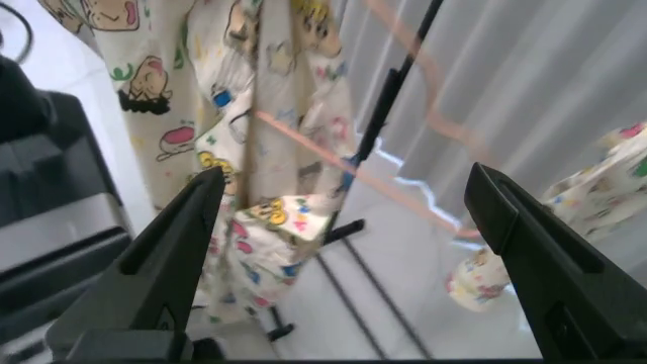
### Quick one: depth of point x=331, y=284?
1.20 m

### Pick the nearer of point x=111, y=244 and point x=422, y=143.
Point x=111, y=244

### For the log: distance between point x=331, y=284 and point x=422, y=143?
0.82 m

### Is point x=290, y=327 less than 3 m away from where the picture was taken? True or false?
True

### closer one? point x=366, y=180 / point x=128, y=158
Point x=128, y=158

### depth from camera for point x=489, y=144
1.31 m

